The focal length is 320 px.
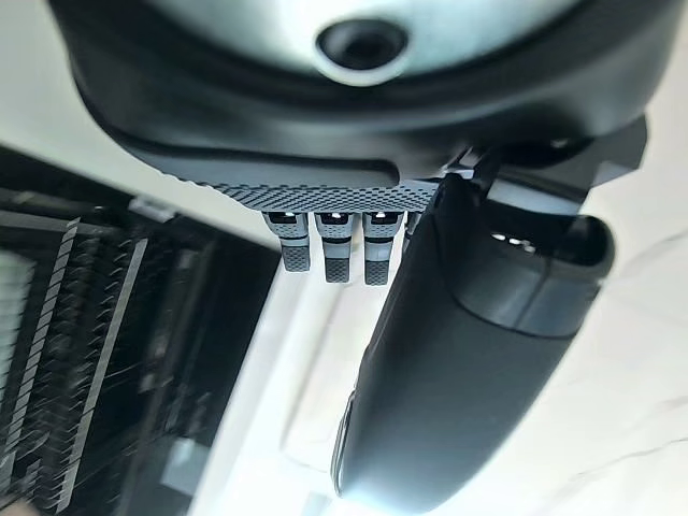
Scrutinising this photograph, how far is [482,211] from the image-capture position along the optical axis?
0.056 m

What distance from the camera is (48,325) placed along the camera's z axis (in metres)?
0.483

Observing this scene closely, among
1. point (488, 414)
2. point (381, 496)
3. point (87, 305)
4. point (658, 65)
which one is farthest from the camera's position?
point (87, 305)

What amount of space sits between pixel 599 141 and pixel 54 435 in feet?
2.394

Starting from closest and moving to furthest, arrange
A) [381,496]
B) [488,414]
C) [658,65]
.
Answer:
1. [658,65]
2. [488,414]
3. [381,496]

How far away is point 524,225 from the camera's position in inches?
2.18

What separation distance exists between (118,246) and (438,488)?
0.544 meters

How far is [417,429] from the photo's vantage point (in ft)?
0.243

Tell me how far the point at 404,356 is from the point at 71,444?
67.4 centimetres

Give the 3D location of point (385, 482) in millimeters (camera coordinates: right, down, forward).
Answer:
(7, 55, 86)

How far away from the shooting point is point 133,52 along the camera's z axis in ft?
0.150

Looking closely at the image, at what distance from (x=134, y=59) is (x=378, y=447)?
90 mm

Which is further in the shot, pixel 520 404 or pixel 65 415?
pixel 65 415

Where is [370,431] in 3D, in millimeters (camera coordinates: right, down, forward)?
(3, 40, 81)

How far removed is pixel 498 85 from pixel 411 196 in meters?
0.054

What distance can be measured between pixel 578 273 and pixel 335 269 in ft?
0.512

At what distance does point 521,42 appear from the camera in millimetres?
44

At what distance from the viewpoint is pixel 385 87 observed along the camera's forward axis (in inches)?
1.93

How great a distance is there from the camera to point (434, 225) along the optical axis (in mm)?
63

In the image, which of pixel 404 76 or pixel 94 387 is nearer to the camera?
pixel 404 76

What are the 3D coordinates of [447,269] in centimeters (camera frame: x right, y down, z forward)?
(1.6, 0.0, 6.0)

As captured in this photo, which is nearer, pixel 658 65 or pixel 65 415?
pixel 658 65

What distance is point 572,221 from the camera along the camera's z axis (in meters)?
0.056
